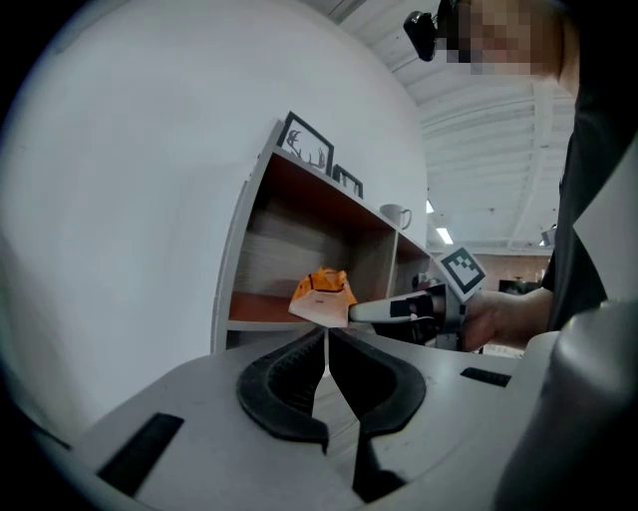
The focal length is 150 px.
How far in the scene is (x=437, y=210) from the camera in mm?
2654

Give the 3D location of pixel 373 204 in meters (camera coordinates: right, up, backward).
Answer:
(0.178, 0.174, -0.486)

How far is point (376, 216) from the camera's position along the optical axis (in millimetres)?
284

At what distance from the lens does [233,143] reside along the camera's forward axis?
0.764ft

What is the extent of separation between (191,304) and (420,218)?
1.006 metres

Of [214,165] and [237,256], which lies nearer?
[237,256]

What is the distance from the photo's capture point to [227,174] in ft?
0.772

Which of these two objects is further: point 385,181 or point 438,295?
point 385,181

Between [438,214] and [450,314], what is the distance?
370.2cm

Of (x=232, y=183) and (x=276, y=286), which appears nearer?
(x=232, y=183)

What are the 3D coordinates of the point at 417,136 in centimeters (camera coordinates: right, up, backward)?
(71.2, 88.3, -83.4)

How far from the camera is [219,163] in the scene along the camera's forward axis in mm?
224

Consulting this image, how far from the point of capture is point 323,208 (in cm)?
30.0

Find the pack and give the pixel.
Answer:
(322, 292)

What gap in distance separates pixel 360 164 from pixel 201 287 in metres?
0.539

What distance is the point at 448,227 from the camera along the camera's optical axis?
10.209 ft

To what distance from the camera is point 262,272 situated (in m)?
0.287

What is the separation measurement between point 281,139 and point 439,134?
6.753 ft
